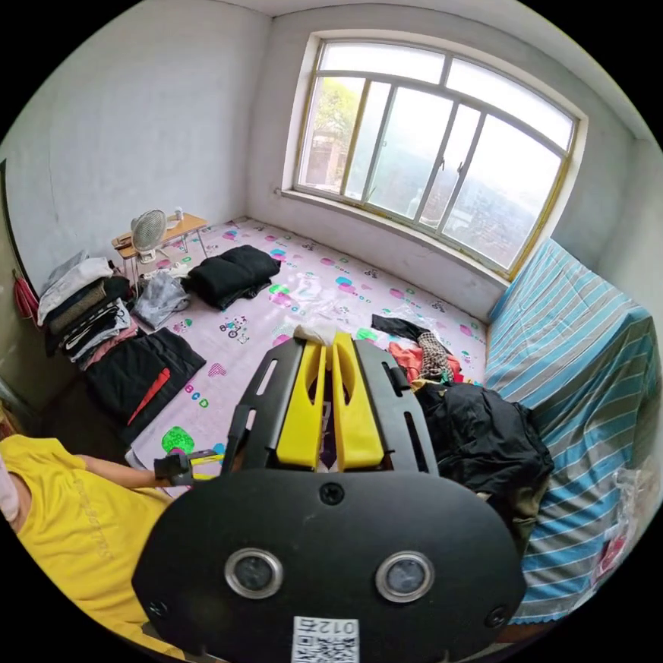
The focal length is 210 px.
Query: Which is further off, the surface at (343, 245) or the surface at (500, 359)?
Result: the surface at (343, 245)
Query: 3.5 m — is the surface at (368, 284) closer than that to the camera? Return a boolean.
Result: true
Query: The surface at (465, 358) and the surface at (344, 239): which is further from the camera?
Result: the surface at (344, 239)
